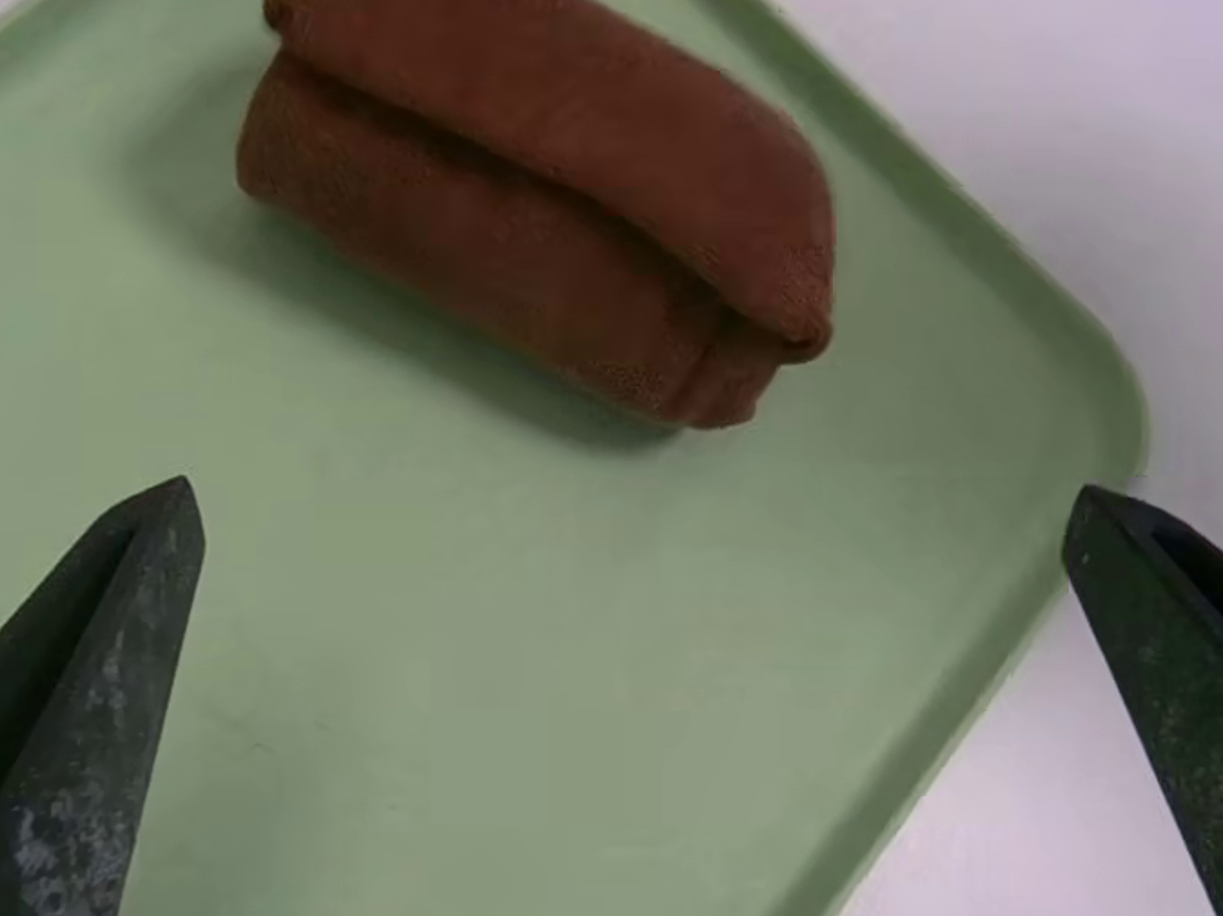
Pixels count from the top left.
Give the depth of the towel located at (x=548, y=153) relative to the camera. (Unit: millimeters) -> About 213 millimeters.
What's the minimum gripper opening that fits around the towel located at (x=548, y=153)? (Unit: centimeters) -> 6.6 centimeters, roughly.
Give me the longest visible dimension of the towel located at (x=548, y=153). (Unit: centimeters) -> Roughly 12.1 centimeters.
